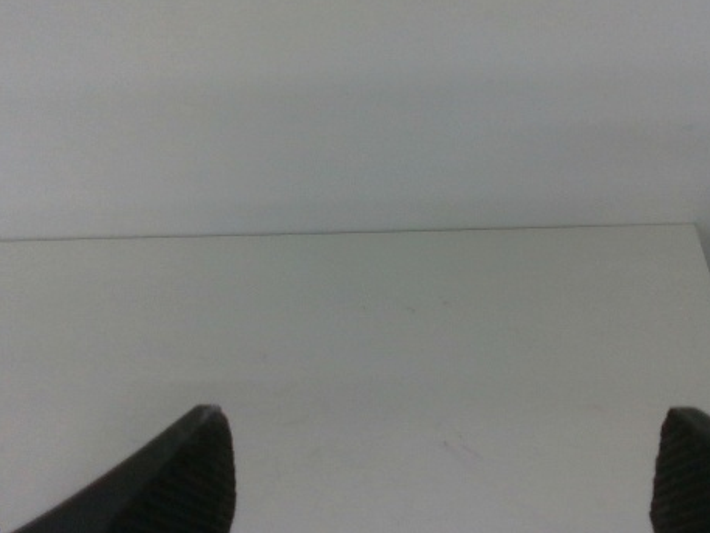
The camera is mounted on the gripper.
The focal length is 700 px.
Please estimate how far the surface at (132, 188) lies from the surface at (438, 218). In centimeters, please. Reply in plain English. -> A straight line from the surface at (132, 188) to the surface at (438, 218) would be 28.5 cm long.
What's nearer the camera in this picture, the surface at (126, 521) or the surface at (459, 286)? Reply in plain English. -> Of the surface at (459, 286) and the surface at (126, 521), the one nearer the lens is the surface at (126, 521).
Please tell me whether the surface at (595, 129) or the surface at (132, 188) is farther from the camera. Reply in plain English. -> Between the surface at (595, 129) and the surface at (132, 188), the object deeper in the scene is the surface at (132, 188).
